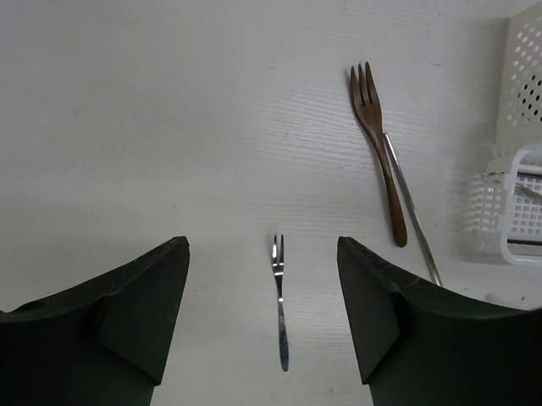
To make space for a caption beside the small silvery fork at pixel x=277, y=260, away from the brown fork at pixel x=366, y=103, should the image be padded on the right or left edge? Left
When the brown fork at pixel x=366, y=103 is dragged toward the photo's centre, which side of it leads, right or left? Left
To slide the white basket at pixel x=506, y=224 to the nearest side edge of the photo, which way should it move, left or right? Right
